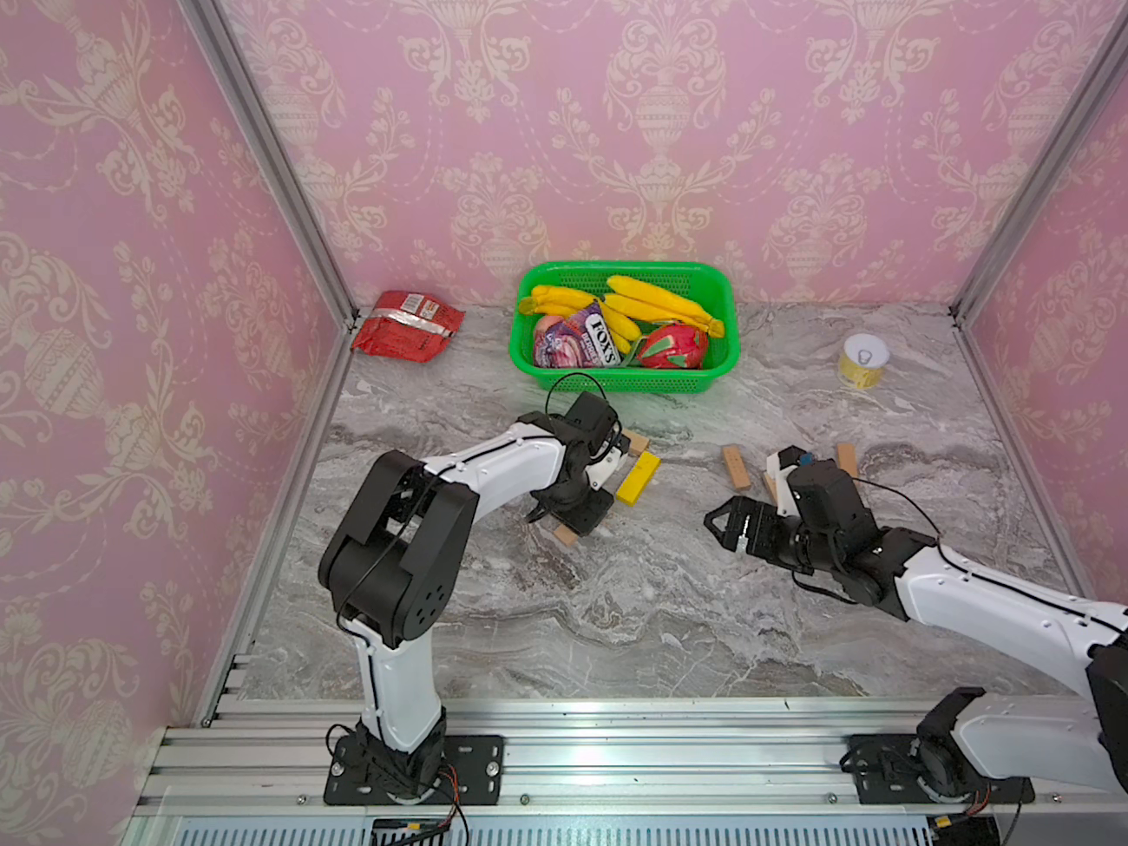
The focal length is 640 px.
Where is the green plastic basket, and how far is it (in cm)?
(715, 289), 114.9 cm
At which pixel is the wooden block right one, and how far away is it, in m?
(733, 456), 1.011 m
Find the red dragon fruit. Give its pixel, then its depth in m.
(670, 345), 1.056 m
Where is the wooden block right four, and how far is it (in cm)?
(848, 456), 102.2 cm
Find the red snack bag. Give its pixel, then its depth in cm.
(408, 326), 116.7 cm
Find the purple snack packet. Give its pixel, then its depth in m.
(584, 338), 1.087 m
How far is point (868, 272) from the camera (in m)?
1.199
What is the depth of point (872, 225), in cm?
110.9
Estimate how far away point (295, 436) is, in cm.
110.4
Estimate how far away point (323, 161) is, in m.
1.024
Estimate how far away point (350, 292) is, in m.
1.237
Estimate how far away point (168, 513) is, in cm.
79.4
